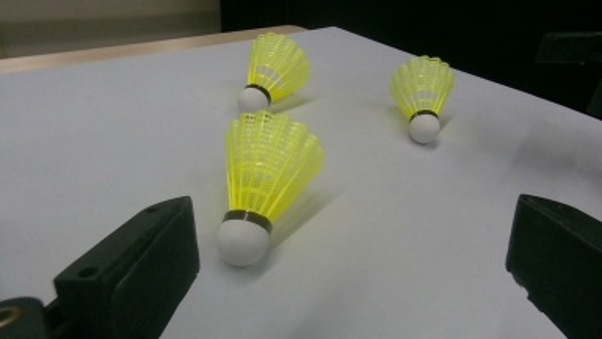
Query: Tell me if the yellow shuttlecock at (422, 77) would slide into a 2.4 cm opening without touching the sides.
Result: No
